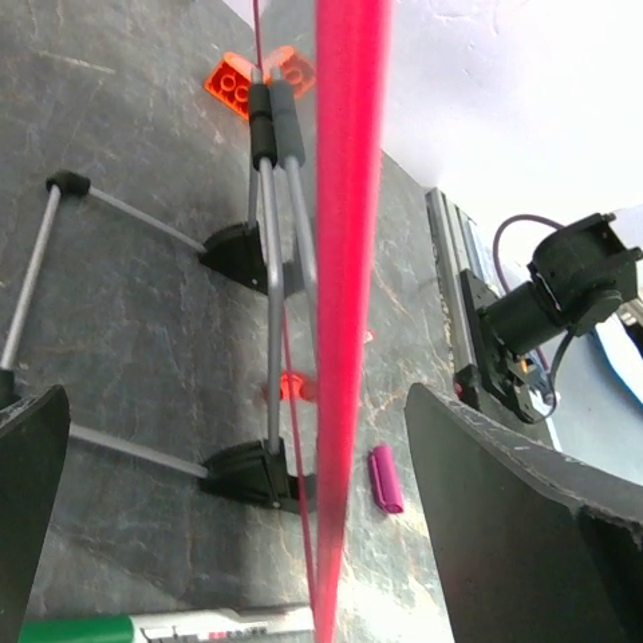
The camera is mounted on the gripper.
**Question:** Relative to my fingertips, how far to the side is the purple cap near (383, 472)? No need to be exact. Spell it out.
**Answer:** Nine centimetres right.

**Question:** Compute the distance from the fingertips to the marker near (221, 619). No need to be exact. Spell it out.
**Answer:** Twelve centimetres.

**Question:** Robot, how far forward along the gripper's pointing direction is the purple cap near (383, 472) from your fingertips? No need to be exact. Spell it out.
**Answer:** Seven centimetres.

